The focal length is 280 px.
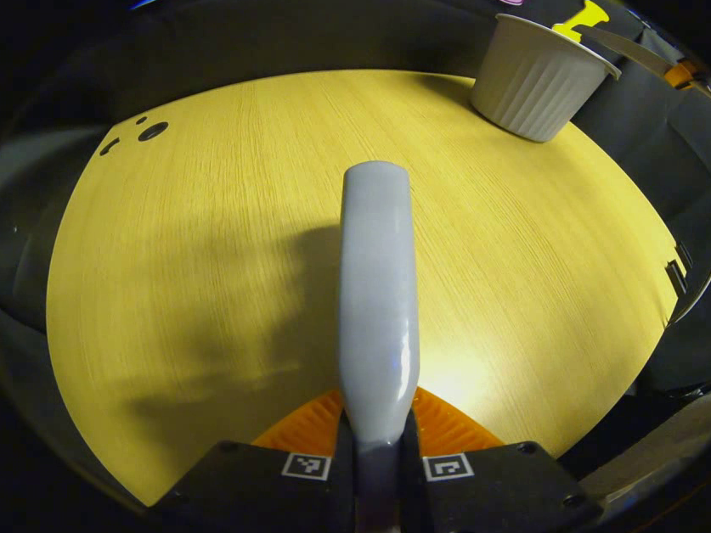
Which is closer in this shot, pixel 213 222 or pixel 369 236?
pixel 369 236

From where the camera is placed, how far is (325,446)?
0.269 feet

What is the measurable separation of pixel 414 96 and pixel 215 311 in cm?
35.9

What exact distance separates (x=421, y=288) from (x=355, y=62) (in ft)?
1.226

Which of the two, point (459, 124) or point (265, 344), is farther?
point (459, 124)

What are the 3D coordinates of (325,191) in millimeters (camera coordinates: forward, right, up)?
(208, -24, 68)

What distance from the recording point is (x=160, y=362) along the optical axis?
0.473 ft

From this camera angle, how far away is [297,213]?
198mm

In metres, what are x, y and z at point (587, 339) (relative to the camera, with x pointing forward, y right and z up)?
(0.170, 0.208, -0.077)

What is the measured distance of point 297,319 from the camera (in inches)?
6.55

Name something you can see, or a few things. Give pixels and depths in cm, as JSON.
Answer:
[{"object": "broom", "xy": [378, 294], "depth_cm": 10.5}]

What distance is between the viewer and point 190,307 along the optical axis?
0.535ft

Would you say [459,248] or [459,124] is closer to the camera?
[459,248]

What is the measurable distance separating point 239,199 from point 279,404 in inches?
6.83

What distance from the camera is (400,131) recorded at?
0.248 m

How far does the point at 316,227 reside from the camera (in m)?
0.194

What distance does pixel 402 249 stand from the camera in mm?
113

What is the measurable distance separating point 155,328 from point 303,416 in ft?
0.443
